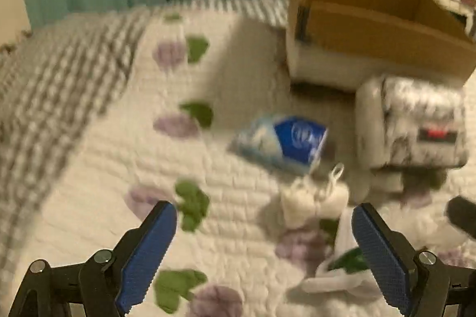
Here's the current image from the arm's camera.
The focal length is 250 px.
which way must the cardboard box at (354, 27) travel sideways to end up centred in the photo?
Left.
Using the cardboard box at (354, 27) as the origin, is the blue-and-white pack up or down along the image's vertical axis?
Down.
